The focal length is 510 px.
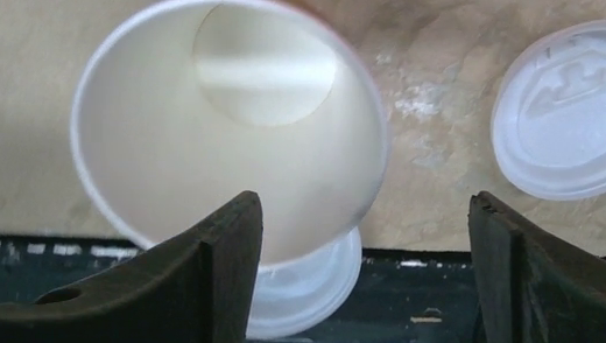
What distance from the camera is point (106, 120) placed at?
6.11 inches

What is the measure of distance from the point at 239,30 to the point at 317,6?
0.04 metres

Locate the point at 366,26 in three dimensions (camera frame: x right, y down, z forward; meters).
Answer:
(0.028, -0.064, 0.219)

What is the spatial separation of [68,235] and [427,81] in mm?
198

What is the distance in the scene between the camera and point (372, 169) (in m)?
0.15

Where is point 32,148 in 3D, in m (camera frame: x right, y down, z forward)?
(-0.126, -0.011, 0.254)

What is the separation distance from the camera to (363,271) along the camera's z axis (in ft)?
0.92

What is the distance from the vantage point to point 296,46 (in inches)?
8.84

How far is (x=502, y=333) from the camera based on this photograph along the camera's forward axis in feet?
0.37

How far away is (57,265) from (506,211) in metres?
0.24

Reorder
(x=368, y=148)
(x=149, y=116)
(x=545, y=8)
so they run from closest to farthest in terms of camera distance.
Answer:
1. (x=368, y=148)
2. (x=149, y=116)
3. (x=545, y=8)

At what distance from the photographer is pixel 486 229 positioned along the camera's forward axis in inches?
4.97

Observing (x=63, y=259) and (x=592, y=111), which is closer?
(x=592, y=111)

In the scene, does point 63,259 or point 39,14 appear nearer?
point 39,14

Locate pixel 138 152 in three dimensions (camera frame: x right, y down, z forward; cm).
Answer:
(-5.3, -0.6, 17.4)

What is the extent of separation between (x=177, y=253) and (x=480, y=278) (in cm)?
8.1

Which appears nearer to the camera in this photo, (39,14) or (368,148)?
(368,148)

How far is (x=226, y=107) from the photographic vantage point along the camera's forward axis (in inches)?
9.41

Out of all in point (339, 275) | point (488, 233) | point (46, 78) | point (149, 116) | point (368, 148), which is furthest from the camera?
point (339, 275)

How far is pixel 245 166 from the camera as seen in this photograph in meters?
0.22

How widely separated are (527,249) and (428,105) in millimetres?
150

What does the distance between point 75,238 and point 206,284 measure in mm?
201

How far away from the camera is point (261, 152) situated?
0.24 meters
